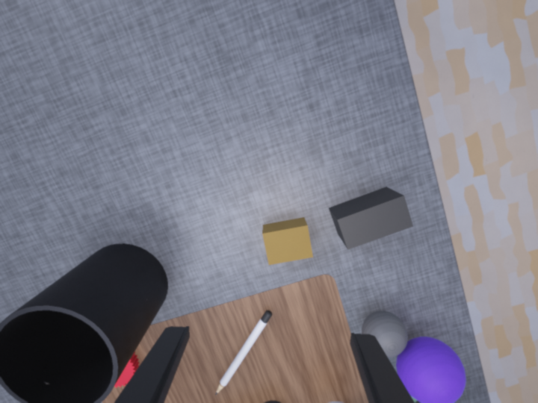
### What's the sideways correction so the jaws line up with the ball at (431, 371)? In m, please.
0.133 right

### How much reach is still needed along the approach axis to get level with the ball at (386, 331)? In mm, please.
145

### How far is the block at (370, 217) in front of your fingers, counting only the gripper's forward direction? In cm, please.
14.5

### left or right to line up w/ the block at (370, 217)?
right

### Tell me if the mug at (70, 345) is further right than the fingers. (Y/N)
N

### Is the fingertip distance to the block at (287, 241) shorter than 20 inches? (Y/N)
Y

